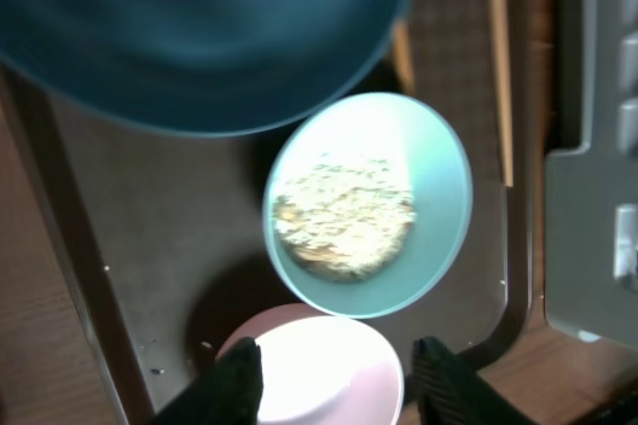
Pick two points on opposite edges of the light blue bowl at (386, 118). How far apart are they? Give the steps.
Physical size ≈ 11.8 cm
Opposite edges: (367, 94), (367, 316)
Apparent size = 316 - 94 = 222 px
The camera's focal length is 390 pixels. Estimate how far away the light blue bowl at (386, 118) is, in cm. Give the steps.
Distance = focal length × physical size / apparent size = 390 × 11.8 / 222 = 20.7 cm
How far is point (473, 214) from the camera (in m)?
0.29
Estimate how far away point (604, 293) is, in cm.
29.3
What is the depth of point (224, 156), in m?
0.22
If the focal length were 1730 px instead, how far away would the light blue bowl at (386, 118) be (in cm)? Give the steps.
Distance = focal length × physical size / apparent size = 1730 × 11.8 / 222 = 92.0 cm
